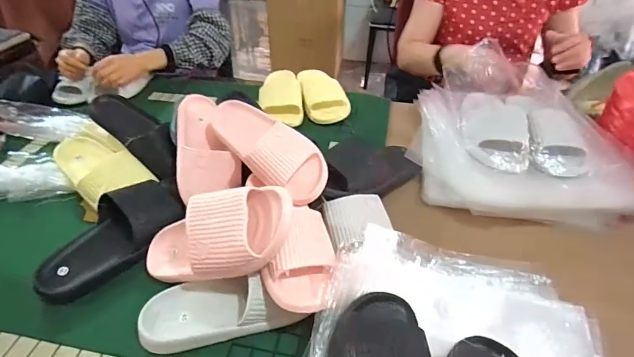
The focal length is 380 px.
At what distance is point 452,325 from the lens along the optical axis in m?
0.48

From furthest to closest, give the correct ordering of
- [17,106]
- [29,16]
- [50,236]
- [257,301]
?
[29,16] → [17,106] → [50,236] → [257,301]

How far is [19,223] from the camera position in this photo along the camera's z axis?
637 mm

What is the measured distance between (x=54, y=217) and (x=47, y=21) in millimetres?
1003

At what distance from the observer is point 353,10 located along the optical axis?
2.24 meters

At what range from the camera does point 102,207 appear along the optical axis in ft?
1.99

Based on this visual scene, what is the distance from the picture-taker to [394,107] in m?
0.91

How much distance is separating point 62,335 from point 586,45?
1063mm

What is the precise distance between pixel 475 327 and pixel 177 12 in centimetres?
108.2

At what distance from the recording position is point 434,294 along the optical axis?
0.50 meters

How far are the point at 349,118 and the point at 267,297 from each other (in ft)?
1.67

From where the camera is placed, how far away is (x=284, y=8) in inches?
78.79

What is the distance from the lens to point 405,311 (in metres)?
0.48

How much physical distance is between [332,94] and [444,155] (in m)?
0.31

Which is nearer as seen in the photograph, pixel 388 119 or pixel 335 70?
pixel 388 119

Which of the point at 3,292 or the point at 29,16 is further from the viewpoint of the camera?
the point at 29,16

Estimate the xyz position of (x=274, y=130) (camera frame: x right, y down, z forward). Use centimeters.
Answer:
(-6.5, -7.5, 59.3)

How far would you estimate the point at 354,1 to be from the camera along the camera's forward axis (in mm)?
2192

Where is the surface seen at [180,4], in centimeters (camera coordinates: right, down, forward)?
(-38.5, -49.2, 108.7)

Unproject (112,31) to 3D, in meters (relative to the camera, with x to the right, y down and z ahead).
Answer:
(-0.610, -0.440, 1.147)

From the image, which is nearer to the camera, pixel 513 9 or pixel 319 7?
pixel 513 9

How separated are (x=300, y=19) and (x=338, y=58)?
337mm

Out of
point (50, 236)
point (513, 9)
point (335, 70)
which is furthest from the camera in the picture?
point (335, 70)
